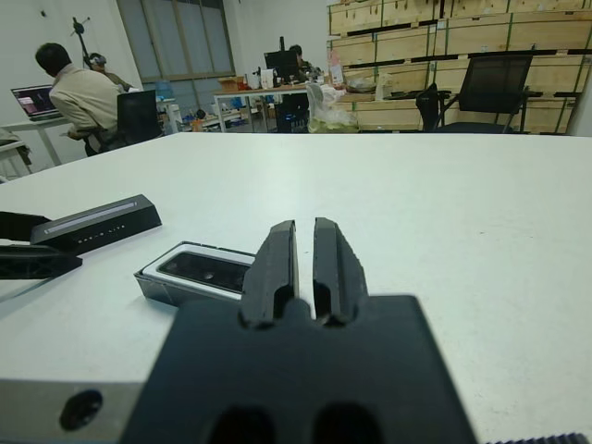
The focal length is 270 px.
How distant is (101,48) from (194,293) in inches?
177.55

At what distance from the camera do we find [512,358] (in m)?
0.140

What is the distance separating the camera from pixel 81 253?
0.264m

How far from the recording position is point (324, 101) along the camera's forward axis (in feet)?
8.258

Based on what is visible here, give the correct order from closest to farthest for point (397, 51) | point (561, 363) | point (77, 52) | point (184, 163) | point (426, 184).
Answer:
1. point (561, 363)
2. point (426, 184)
3. point (184, 163)
4. point (397, 51)
5. point (77, 52)

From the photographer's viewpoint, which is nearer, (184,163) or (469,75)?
(184,163)

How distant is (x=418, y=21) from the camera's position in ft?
7.703

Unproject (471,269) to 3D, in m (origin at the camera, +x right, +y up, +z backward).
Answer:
(0.122, -0.024, -0.202)

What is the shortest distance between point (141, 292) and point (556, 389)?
257mm

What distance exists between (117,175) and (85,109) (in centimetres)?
178.3

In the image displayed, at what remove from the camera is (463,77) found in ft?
7.092

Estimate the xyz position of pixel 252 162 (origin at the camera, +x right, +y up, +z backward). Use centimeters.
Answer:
(-9.7, 13.8, -50.6)

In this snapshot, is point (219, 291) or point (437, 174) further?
point (437, 174)

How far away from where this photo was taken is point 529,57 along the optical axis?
1.729m

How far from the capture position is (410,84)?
101.53 inches

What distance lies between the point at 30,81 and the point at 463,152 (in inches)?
164.52

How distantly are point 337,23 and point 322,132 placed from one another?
3.763 feet

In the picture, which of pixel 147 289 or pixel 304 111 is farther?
pixel 304 111

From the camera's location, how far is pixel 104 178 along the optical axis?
19.45 inches

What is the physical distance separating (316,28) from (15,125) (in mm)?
3599

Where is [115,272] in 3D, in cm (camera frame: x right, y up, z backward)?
(-16.2, -3.0, -23.3)

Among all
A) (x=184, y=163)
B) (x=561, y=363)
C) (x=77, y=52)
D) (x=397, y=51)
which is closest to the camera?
(x=561, y=363)

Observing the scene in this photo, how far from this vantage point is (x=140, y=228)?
0.957ft
